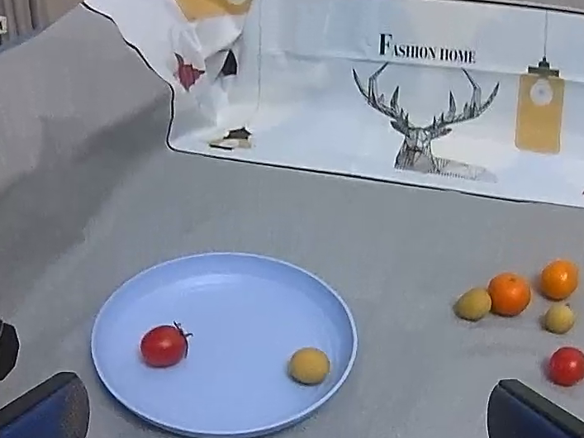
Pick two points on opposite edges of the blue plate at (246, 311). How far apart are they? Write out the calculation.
Actual size ≈ 19.5 cm
Opposite edges: (92, 346), (356, 346)
Size in the image = 356 − 92 = 264 px
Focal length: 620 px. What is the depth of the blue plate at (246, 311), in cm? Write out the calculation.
Depth = focal length × actual size ÷ size in the image = 620 × 19.5 ÷ 264 = 45.8 cm
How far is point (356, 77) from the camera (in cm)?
79.5
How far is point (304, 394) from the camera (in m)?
0.423
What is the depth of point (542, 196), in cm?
66.9
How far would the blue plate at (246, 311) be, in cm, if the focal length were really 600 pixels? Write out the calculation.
Depth = focal length × actual size ÷ size in the image = 600 × 19.5 ÷ 264 = 44.3 cm
